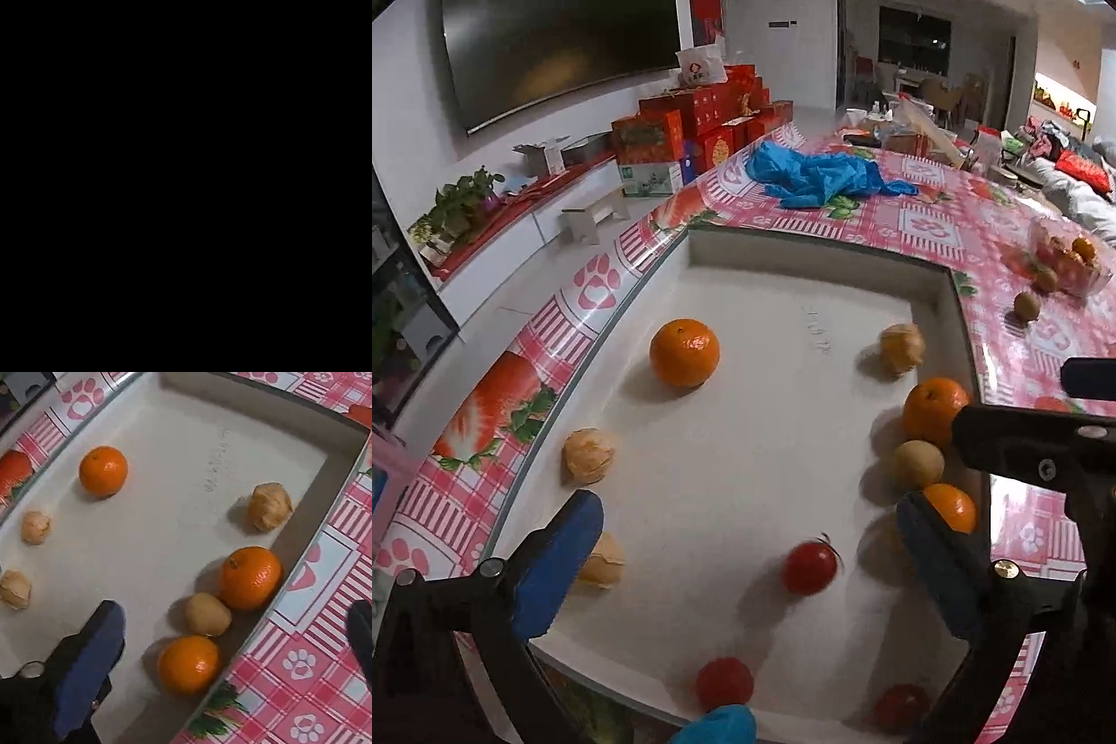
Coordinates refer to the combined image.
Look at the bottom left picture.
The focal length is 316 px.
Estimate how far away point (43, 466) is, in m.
0.225
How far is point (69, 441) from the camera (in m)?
0.237
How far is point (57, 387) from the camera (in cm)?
123.8
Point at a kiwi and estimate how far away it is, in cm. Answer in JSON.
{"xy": [208, 613], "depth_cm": 16.5}
